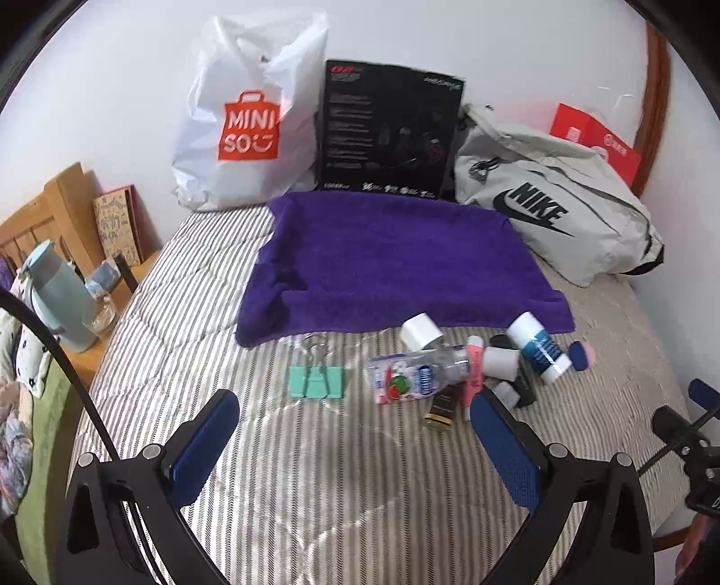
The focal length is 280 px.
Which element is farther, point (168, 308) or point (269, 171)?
point (269, 171)

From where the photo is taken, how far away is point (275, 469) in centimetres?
17.4

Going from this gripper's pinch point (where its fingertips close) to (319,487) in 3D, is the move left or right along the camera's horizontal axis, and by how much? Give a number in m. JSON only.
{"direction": "left", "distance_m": 0.026}

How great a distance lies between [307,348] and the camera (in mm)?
248

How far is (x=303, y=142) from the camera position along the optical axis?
0.352m

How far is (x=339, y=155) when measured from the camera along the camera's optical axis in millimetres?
392

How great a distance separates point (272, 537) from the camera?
0.455ft

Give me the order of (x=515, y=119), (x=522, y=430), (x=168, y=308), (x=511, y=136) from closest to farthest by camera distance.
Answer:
1. (x=522, y=430)
2. (x=168, y=308)
3. (x=511, y=136)
4. (x=515, y=119)

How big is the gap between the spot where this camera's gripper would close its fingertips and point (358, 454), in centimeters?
9.1

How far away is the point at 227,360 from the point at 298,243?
0.550 feet

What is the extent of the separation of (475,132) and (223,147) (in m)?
0.376

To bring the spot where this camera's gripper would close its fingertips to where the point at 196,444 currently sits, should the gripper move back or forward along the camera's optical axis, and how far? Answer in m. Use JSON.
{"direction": "back", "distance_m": 0.062}

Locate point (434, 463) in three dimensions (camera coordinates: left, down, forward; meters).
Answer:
(-0.060, 0.117, 0.184)

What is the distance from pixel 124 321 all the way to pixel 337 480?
0.293 m

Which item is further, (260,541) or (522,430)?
(260,541)

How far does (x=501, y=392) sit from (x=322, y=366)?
15.4cm

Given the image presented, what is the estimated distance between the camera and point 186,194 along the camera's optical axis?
0.357 m

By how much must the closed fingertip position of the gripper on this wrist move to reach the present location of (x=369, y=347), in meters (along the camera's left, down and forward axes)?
(-0.012, -0.002, 0.123)

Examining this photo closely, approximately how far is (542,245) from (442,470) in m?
0.369

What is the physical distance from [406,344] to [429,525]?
159mm

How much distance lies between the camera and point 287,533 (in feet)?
0.466

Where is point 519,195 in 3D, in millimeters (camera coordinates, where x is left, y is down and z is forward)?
(-255, -182, 350)

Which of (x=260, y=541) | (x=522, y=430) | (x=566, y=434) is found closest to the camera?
(x=522, y=430)

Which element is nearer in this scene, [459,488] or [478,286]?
[459,488]

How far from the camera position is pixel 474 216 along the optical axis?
38.9 cm

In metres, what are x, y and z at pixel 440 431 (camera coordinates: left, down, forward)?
(-0.068, 0.097, 0.202)

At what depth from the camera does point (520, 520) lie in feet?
0.478
